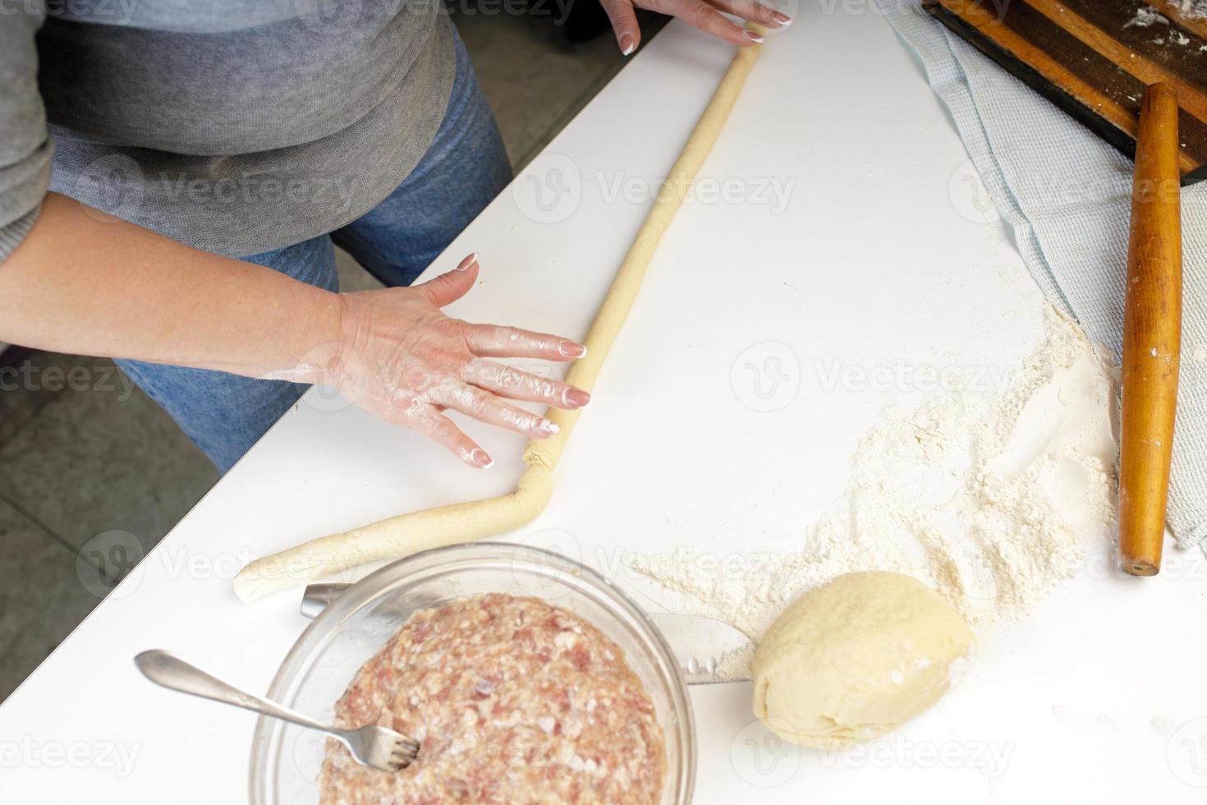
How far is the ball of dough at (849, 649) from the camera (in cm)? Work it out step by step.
Edge pixels: (754, 651), (969, 651)
True size ≈ 17.6 cm
Size in the image = 969 - 754 = 215 px
Focal length ≈ 870 px
Depth = focal length · true size / size in the image = 870 · 17.6 / 215 = 71.2 cm
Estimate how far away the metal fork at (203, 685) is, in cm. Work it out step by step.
Edge pixels: (135, 663), (414, 760)
True size ≈ 22.0 cm
Size in the image = √((414 - 135)² + (760 - 663)²) = 295 px
Depth = focal length · true size / size in the image = 870 · 22.0 / 295 = 64.9 cm
